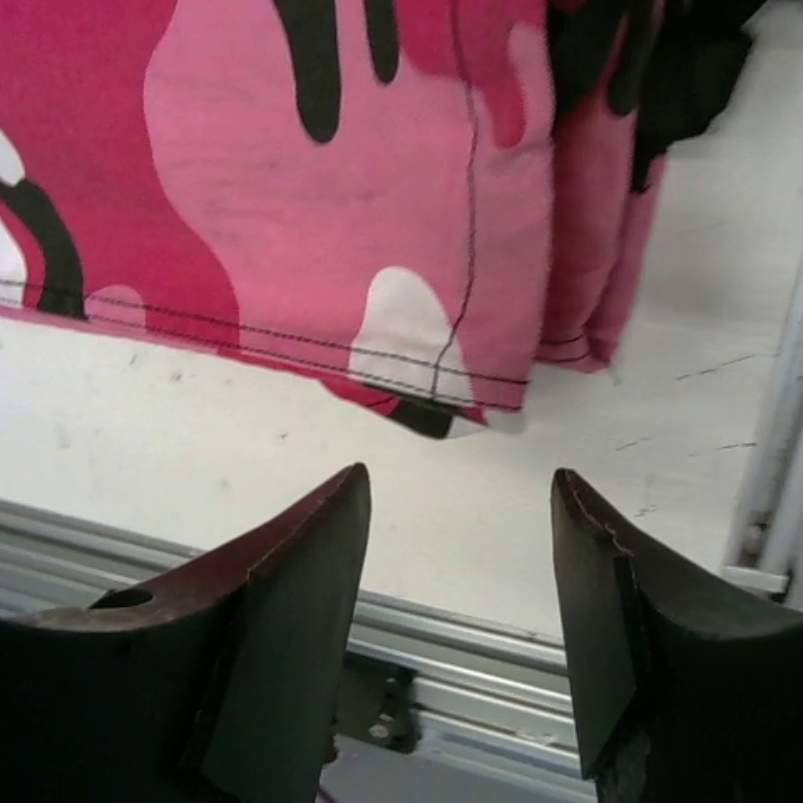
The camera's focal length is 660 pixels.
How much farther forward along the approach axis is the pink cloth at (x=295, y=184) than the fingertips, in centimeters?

About 8.5 cm.

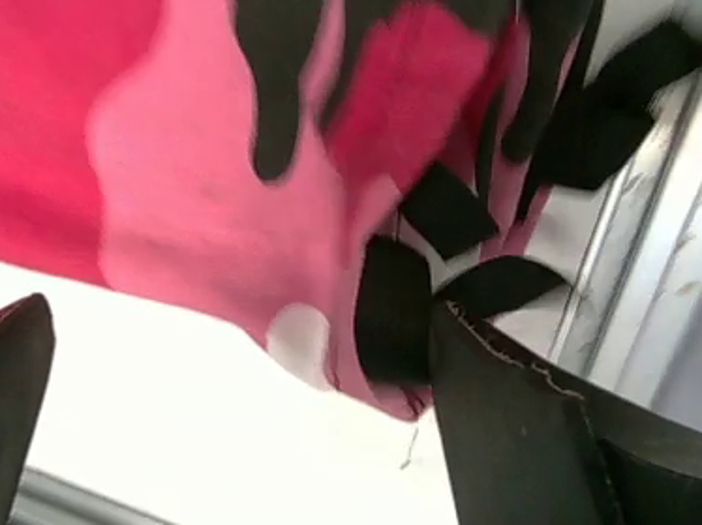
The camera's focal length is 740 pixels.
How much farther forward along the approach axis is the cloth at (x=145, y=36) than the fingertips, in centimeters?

About 7.4 cm.

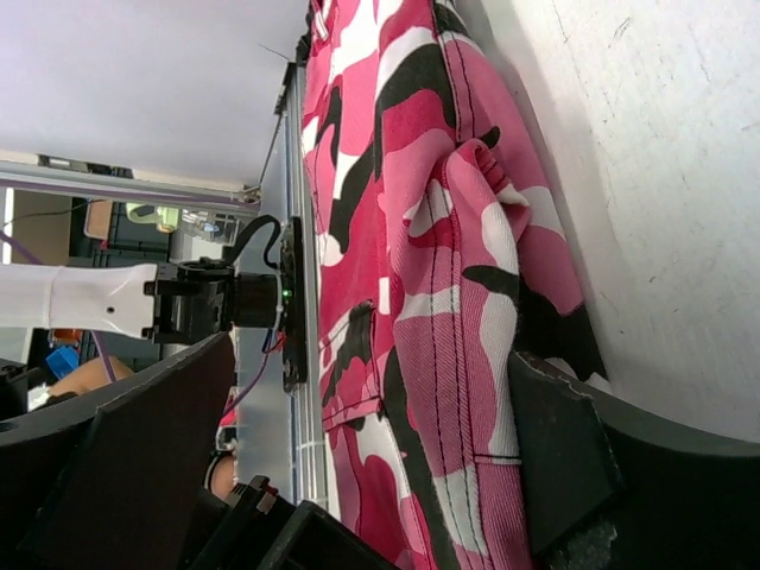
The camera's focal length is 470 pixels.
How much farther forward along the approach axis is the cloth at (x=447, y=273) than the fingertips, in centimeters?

About 1.8 cm.

